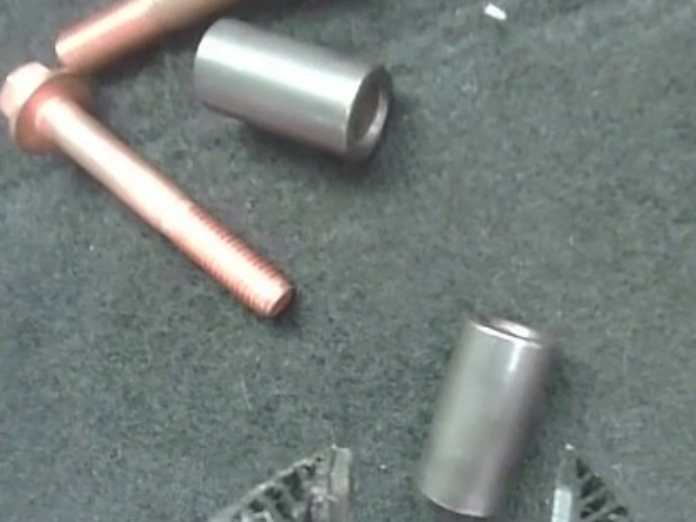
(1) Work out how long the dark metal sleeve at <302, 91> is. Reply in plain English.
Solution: That's around 1.6 in.
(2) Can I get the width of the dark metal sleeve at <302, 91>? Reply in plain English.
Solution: Looks like 0.7 in.
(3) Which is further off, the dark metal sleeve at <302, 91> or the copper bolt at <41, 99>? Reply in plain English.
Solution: The copper bolt.
